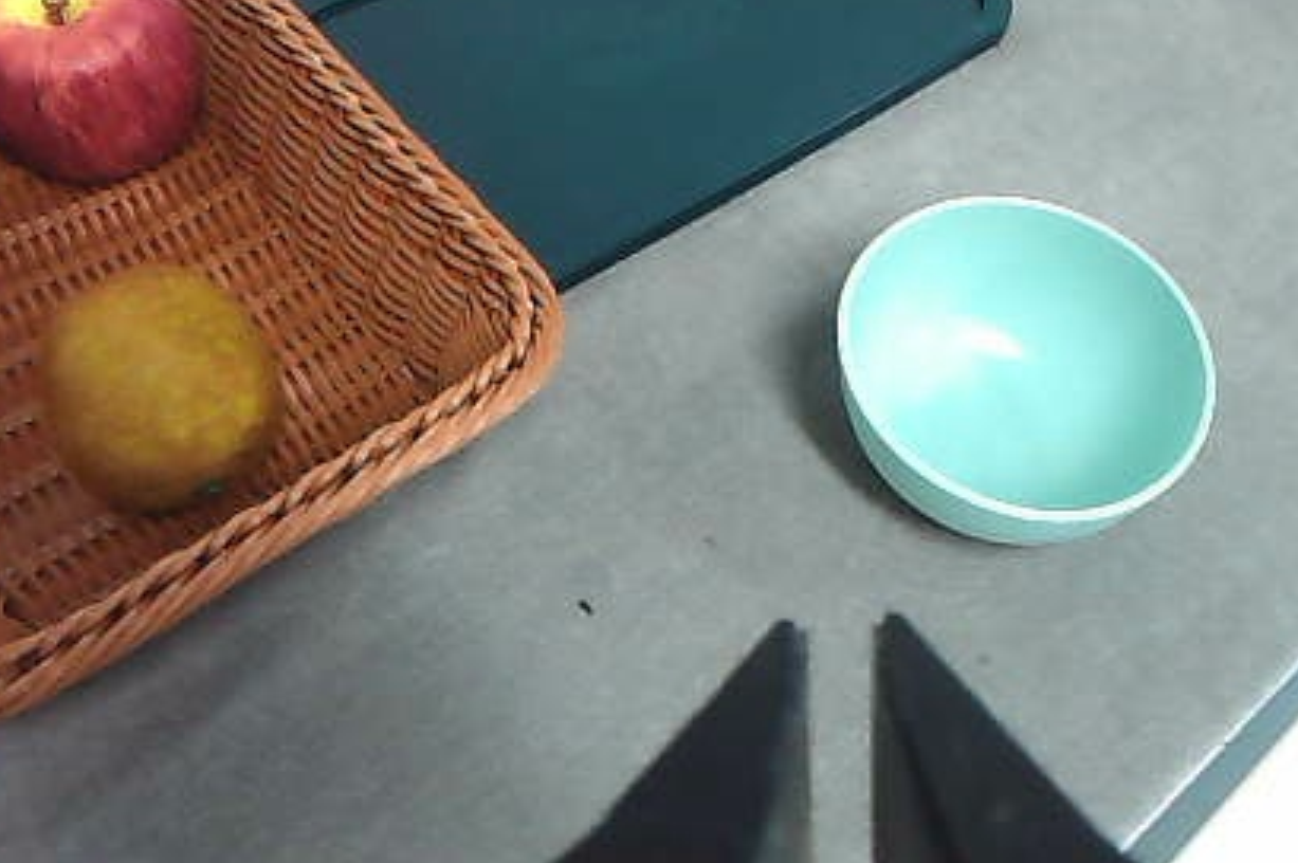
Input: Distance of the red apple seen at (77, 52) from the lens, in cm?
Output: 42.7cm
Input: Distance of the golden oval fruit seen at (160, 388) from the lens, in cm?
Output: 38.8cm
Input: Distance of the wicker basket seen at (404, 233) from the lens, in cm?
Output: 44.0cm
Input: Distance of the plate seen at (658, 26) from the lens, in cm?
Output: 57.3cm
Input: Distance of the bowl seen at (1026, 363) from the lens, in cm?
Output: 51.1cm
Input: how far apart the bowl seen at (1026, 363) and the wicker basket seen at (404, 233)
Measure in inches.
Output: 8.5in
